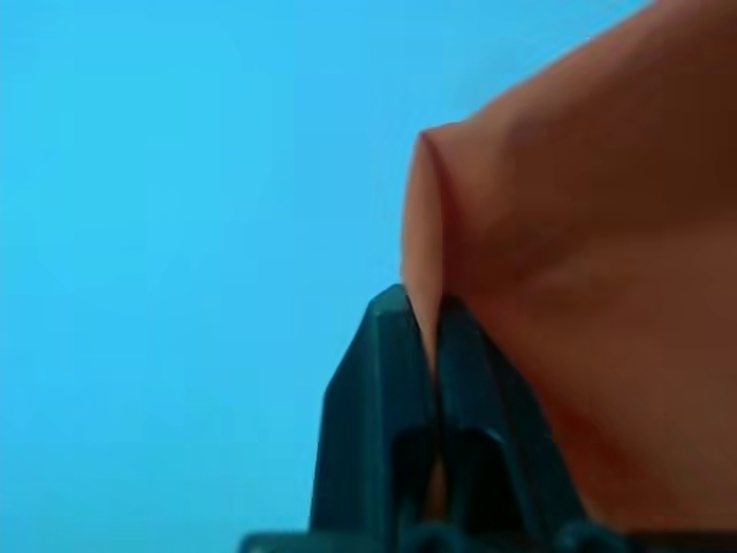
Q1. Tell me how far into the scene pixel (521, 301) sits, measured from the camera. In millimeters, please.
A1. ~95 mm

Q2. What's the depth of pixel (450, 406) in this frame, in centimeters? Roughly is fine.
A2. ~6 cm

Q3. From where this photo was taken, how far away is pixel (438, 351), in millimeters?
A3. ~69 mm

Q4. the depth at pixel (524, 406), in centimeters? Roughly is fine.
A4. ~7 cm

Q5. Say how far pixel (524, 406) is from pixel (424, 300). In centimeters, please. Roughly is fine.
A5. ~2 cm

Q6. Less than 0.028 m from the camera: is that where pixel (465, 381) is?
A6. no

